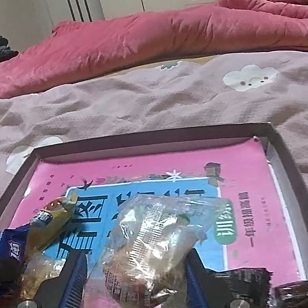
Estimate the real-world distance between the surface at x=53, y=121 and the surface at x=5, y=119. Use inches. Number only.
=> 6.1
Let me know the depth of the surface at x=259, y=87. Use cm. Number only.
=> 38.0
